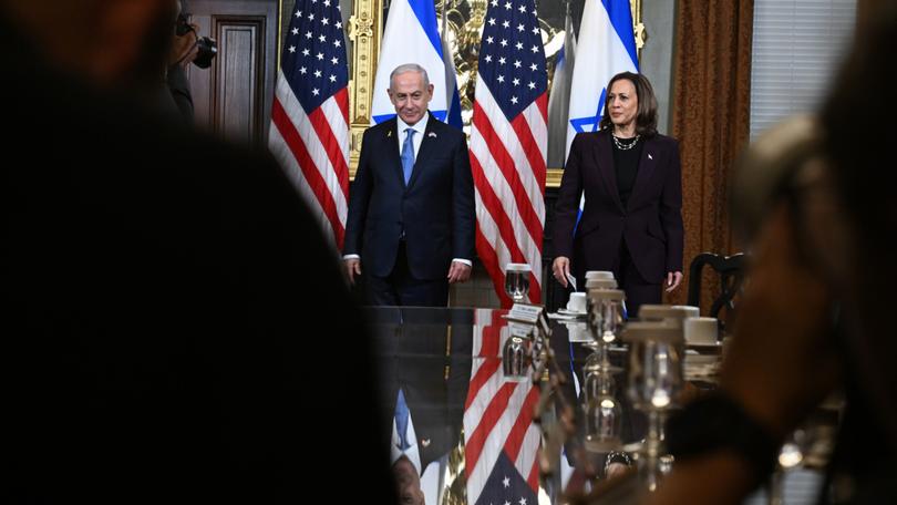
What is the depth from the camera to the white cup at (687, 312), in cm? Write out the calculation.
Opposite edges: (671, 308), (699, 309)
Real size across the line of sight ≈ 9.2 cm
Size in pixels = √((699 − 671)² + (309 − 308)²) = 28 px
Focal length ≈ 1170 px
Depth = focal length × real size ÷ size in pixels = 1170 × 9.2 ÷ 28 = 384.4 cm
